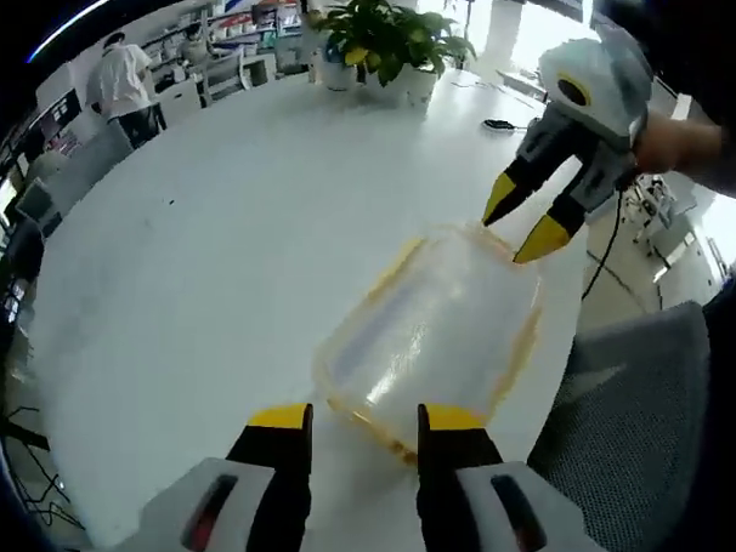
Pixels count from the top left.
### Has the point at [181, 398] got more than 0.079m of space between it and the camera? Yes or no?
yes

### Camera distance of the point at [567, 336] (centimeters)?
22.2cm

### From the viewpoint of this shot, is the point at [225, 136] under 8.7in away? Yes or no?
no

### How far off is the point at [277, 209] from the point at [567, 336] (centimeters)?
39.5cm

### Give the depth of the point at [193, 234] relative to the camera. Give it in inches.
11.9in

